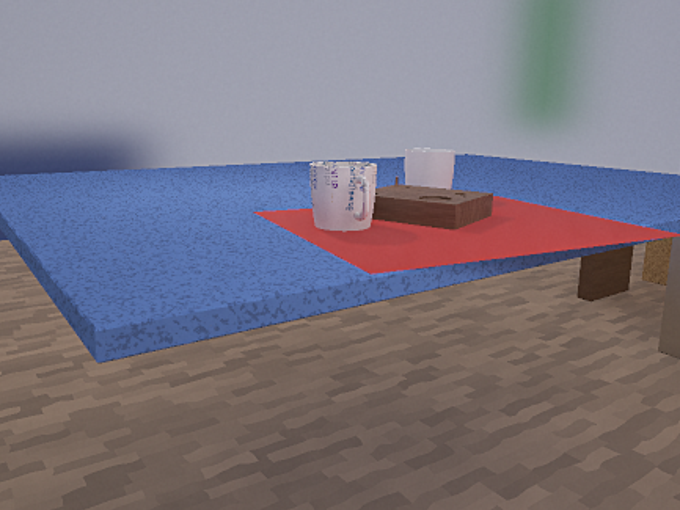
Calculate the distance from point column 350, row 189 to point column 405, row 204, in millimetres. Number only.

112

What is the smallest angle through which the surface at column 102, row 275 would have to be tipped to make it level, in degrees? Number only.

0

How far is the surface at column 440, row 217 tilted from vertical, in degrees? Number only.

0

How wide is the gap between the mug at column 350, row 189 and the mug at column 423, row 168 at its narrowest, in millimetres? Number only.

205

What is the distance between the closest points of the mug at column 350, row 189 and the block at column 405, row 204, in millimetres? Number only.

24

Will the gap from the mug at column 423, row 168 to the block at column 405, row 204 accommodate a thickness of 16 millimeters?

yep

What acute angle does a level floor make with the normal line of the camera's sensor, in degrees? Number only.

14

